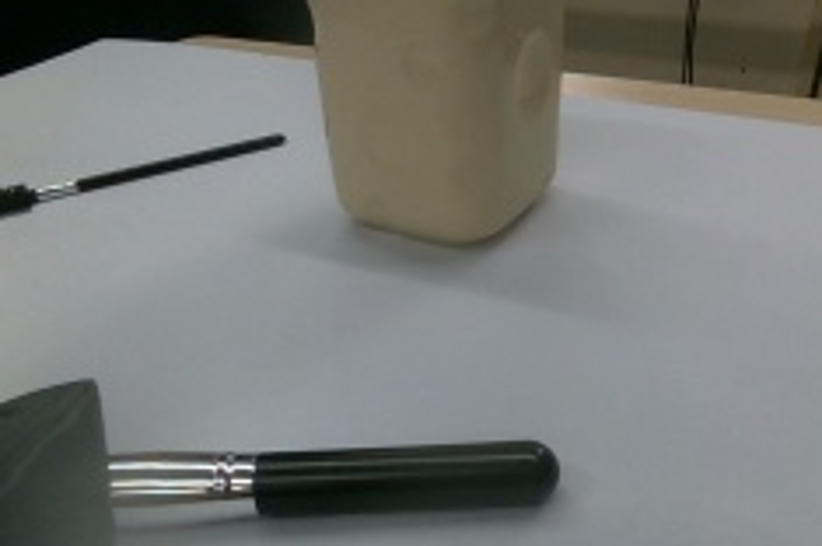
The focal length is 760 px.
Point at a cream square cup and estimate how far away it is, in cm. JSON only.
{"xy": [438, 8], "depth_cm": 25.4}
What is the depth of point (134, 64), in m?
0.585
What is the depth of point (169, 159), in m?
0.412
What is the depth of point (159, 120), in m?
0.478
